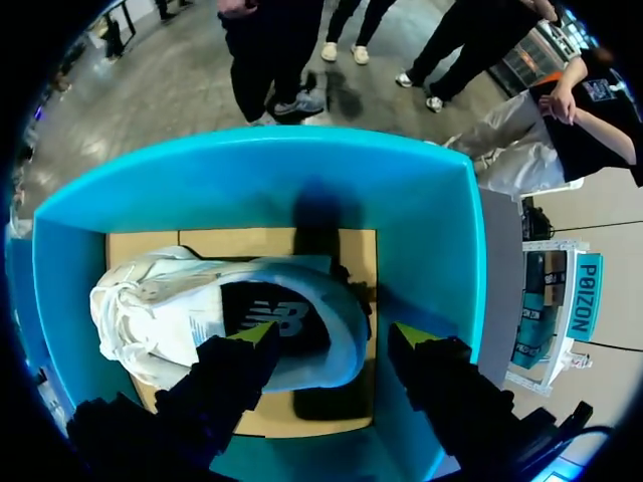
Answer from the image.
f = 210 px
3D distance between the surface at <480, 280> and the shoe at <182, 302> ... 166 millimetres
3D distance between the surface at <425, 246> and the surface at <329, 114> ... 1181 millimetres
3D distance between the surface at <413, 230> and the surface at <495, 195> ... 260 millimetres
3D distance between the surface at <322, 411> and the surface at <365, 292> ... 160 millimetres
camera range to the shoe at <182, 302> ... 100 millimetres
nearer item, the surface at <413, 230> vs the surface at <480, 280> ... the surface at <480, 280>
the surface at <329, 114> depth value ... 1037 millimetres
